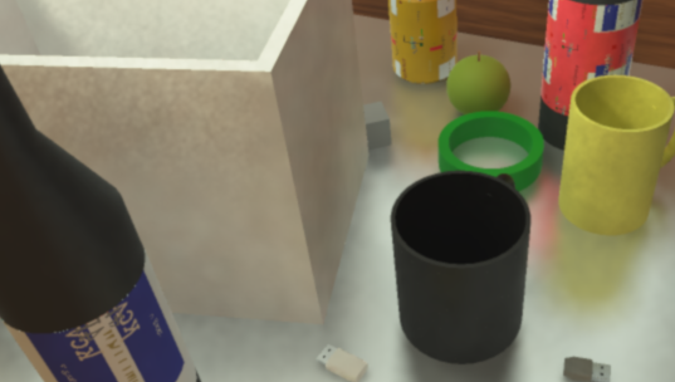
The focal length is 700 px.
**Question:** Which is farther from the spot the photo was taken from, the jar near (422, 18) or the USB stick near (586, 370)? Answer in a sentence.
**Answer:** The more distant is the jar.

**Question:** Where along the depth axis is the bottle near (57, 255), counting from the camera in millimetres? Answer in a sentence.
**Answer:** I'd estimate 330 mm.

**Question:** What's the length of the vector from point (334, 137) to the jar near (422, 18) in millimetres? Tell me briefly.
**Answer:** Just about 225 mm.

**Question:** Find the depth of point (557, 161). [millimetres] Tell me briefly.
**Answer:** Maybe 630 mm.

